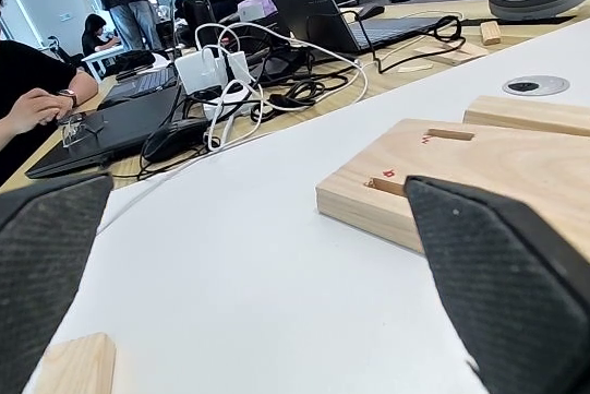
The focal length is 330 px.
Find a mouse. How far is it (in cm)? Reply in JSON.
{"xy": [179, 136], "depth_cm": 48.8}
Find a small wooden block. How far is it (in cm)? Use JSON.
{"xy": [75, 382], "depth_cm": 17.8}
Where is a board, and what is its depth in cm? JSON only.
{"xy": [555, 172], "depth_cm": 20.7}
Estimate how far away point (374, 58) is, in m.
0.649
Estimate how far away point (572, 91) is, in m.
0.335
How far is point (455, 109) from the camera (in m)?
0.369
